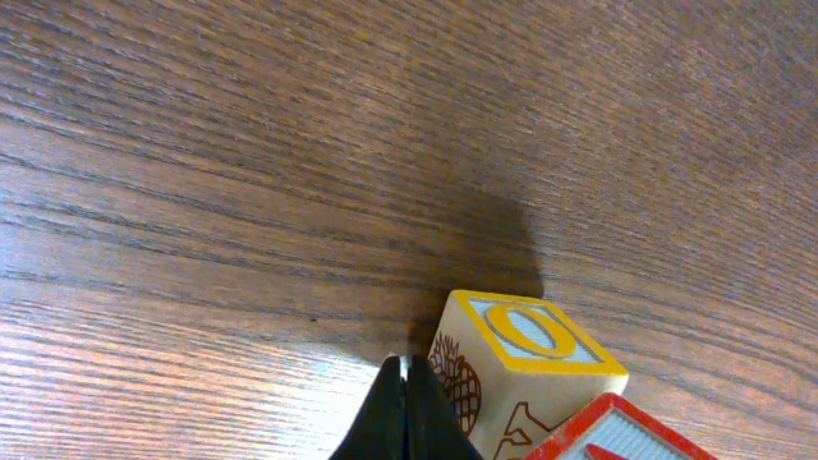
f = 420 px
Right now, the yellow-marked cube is 1 inch from the gripper tips.
